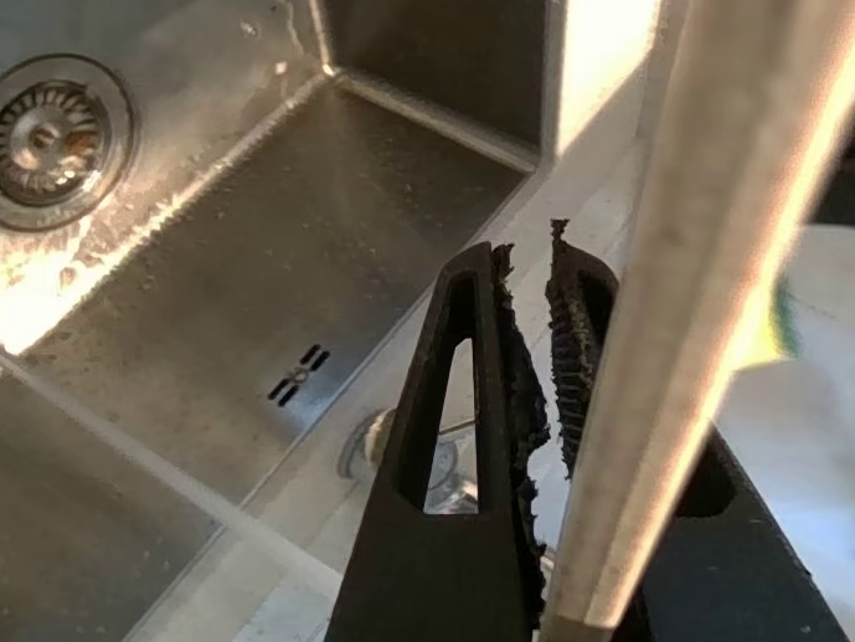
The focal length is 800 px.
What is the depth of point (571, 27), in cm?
52.4
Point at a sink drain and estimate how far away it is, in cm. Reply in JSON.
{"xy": [46, 148], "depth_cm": 49.3}
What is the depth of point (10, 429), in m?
0.511
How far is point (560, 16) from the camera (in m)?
0.513
